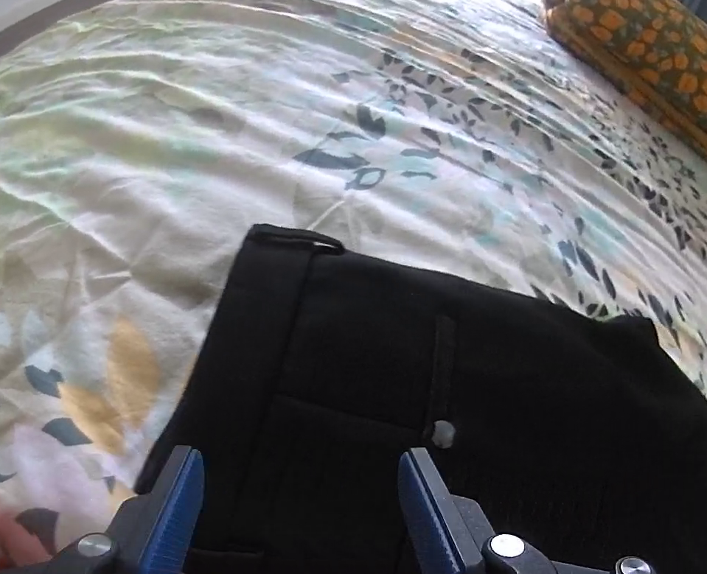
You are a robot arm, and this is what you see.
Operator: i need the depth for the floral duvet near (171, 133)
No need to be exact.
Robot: 323 mm
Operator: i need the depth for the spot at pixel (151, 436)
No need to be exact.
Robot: 179 mm
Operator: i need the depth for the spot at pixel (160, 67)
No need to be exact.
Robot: 383 mm
